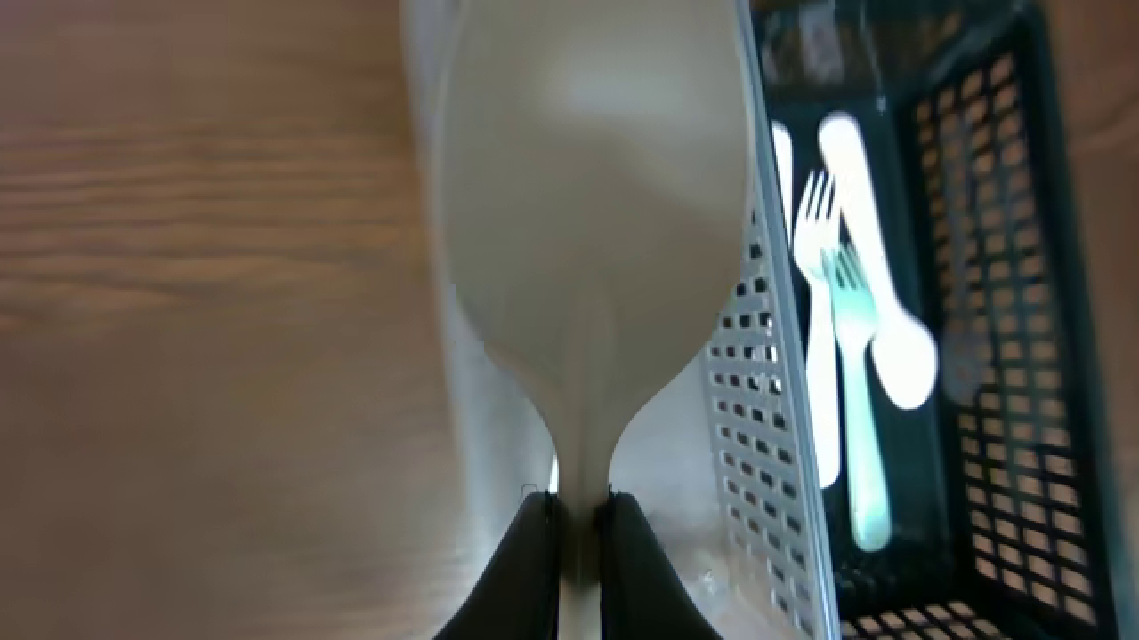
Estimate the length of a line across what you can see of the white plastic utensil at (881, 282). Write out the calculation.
Real size ≈ 15.6 cm
Edge pixels: (826, 117), (921, 402)
Size in pixels = √((921 - 826)² + (402 - 117)²) = 300 px
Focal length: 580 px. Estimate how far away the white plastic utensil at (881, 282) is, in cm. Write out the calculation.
Distance = focal length · real size / size in pixels = 580 · 15.6 / 300 = 30.2 cm
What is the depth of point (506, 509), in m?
0.291
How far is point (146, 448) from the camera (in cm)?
27.9
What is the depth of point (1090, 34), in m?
0.322
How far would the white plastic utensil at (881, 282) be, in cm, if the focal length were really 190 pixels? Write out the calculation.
Distance = focal length · real size / size in pixels = 190 · 15.6 / 300 = 9.9 cm
